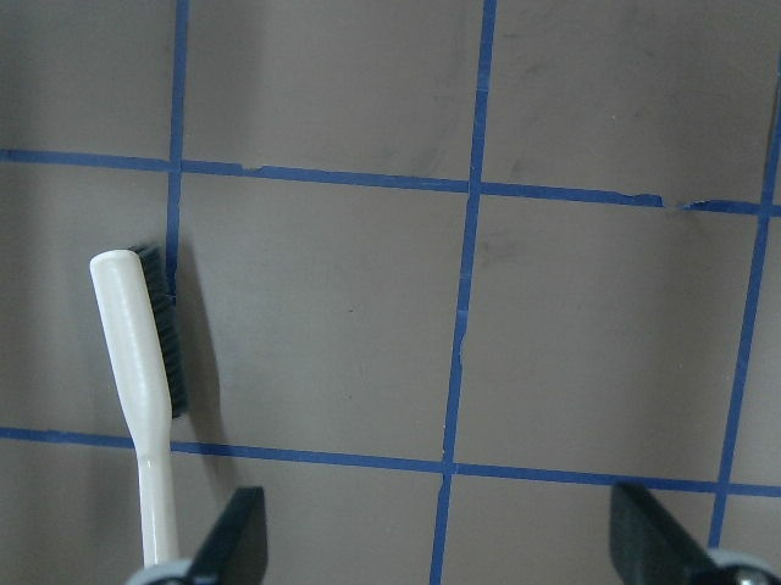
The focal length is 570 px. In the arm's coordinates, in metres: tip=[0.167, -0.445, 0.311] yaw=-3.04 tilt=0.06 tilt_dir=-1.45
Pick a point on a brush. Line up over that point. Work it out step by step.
Brush: at (128, 279)
Going straight down, the gripper lands at: (411, 345)
Error right in the picture ≈ -0.207 m
Error up in the picture ≈ 0.062 m
Picture right, in the arm's axes = (cos(yaw), sin(yaw)) = (cos(-3.04), sin(-3.04)) = (-0.995, -0.101)
Picture up, in the arm's axes = (-sin(yaw), cos(yaw)) = (0.101, -0.995)
Move = error right × picture right + error up × picture up = -0.207 × (-0.995, -0.101) + 0.062 × (0.101, -0.995) = (0.212, -0.041) m
New position = tip + move = (0.167, -0.445) + (0.212, -0.041) = (0.379, -0.486) m
Length of the move = √(0.212² + (-0.041)²) = 0.216 m
Lined up to begin with (within 0.02 m)? 0.216 ≥ 0.02, so no
